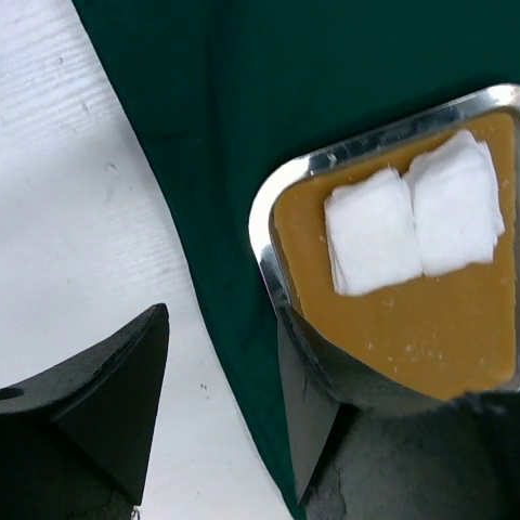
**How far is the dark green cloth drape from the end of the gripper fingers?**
About 4.9in

